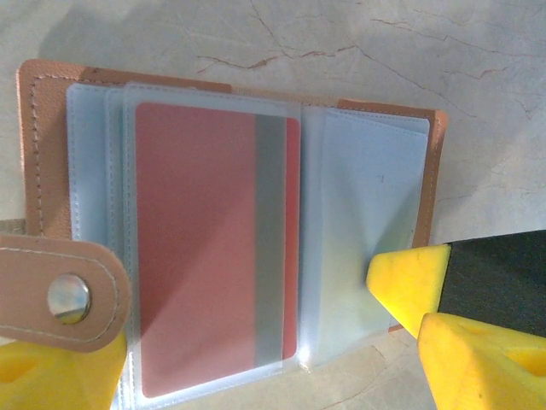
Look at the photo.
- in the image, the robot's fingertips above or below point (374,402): Above
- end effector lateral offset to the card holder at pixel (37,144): Left by 6.2 centimeters
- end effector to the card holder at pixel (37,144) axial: 1.8 centimeters
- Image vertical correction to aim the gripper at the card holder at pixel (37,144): Up
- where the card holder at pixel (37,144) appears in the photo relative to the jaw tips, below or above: Above
